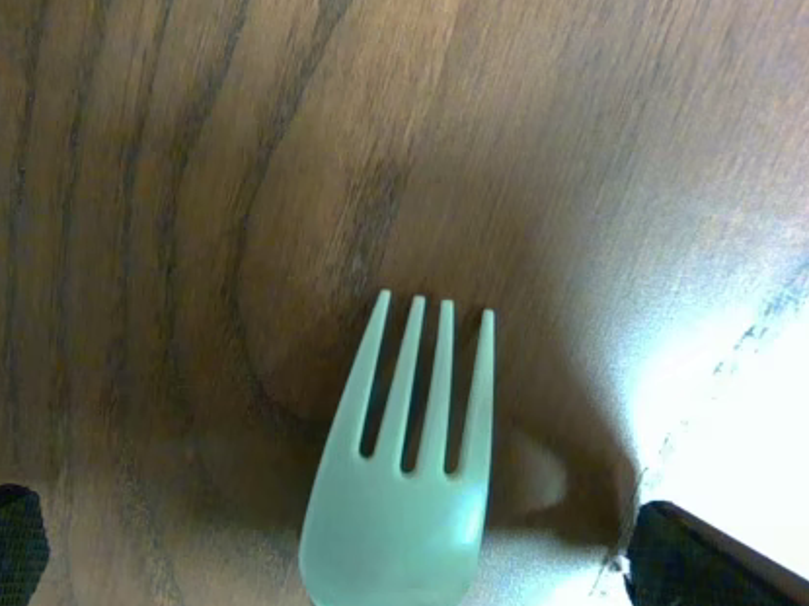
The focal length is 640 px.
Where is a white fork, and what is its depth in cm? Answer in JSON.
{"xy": [396, 521], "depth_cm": 8.8}
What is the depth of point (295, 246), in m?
0.092
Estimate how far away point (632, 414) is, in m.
0.092
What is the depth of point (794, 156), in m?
0.082
